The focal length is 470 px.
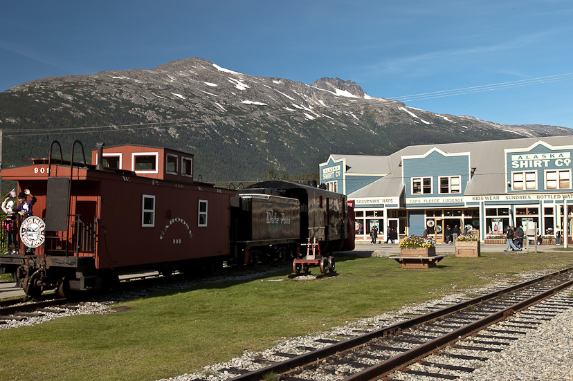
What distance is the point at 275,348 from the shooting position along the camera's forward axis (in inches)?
279

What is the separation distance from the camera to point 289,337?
7.80 metres

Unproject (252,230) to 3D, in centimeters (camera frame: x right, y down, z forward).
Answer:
(-137, 164, 1914)

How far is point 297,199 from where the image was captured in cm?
2310

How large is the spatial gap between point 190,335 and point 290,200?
47.2 ft

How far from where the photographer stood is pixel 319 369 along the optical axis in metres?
5.99

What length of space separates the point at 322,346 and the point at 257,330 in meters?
1.61

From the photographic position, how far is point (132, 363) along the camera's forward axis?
6301 millimetres

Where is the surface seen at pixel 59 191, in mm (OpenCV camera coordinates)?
(-5588, 18, 11497)

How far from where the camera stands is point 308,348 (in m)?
7.03

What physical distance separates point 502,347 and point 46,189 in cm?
1125

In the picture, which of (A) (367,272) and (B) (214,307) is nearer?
(B) (214,307)

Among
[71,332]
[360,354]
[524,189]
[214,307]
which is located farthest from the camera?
[524,189]

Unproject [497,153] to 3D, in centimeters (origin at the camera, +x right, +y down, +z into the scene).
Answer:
(2112, -374, 4740)

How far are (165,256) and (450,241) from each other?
113ft

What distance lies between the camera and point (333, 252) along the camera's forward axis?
28966 mm

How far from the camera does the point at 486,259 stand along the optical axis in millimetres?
24068

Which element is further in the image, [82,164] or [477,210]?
[477,210]

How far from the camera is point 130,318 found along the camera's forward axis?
31.2 feet

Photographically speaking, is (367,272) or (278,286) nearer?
(278,286)

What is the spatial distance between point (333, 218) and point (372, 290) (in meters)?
13.2

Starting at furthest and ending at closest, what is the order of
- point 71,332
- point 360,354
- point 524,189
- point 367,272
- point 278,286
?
1. point 524,189
2. point 367,272
3. point 278,286
4. point 71,332
5. point 360,354

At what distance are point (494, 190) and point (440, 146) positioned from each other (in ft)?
25.2
